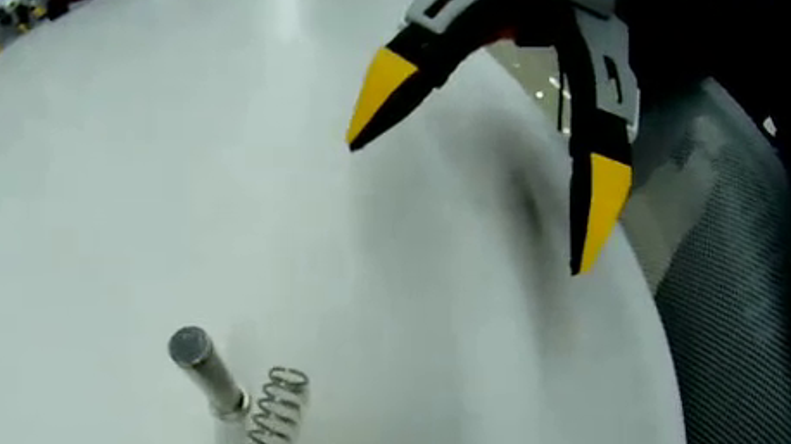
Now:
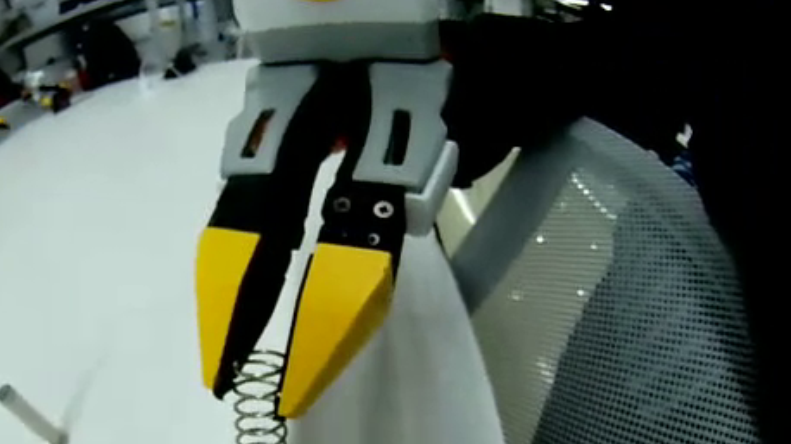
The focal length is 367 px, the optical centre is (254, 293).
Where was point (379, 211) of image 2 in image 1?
moved
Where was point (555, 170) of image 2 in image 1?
[680, 114]
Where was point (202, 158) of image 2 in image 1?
[278, 38]
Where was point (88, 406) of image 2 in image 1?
[261, 342]
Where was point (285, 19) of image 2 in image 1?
moved
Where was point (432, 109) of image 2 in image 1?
moved
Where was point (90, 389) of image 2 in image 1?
[254, 316]
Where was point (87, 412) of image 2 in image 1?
[261, 351]
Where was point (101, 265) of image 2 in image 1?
[198, 147]
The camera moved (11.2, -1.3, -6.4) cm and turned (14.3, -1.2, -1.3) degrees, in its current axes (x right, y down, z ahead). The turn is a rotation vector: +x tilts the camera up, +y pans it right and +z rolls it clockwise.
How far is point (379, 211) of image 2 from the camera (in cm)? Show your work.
Match in image 1: it moved, so can't triangulate
Depth by eye ≈ 9.4 cm
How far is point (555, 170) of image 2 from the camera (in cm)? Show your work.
Match in image 1: (680, 114)
Lens distortion: too large to triangulate
Depth by eye ≈ 17.9 cm
